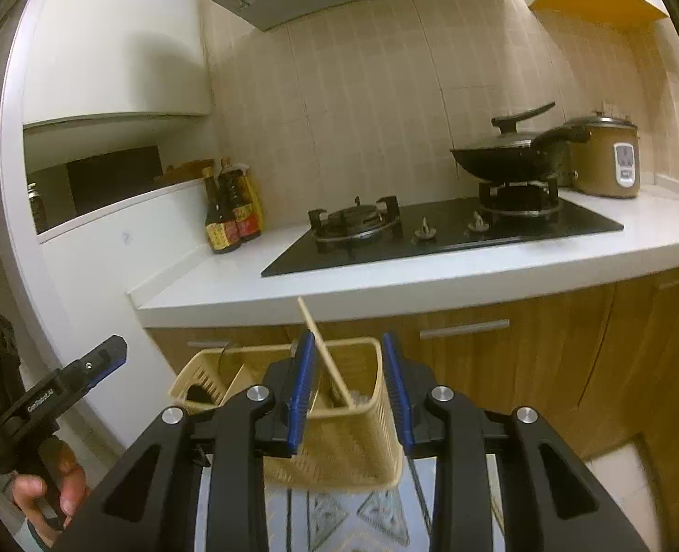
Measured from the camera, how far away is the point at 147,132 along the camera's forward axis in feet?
2.508

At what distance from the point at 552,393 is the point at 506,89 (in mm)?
896

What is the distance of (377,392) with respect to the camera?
0.563 feet

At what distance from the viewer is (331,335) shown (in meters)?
0.456

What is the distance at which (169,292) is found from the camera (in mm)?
621

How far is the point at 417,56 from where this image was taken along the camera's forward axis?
69.2 centimetres

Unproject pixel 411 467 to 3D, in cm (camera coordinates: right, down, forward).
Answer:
(7.1, 19.6, 23.7)

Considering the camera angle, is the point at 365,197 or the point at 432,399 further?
the point at 365,197

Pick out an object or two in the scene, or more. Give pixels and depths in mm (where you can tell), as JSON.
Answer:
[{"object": "basket", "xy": [351, 453], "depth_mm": 190}, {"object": "white counter", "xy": [444, 280], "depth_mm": 370}, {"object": "black wok", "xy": [504, 158], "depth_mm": 472}, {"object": "wooden chopstick", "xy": [324, 351]}, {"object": "blue patterned mat", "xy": [351, 531]}]

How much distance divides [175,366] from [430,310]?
25.35 inches

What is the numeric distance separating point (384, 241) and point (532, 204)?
35.3 centimetres

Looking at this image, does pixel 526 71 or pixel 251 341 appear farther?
pixel 526 71

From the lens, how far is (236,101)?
0.869m

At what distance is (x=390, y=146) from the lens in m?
0.843

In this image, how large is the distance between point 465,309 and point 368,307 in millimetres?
145

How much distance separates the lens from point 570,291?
343 millimetres

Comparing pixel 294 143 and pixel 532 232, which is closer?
pixel 532 232

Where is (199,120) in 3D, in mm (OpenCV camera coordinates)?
(-561, -610, 907)
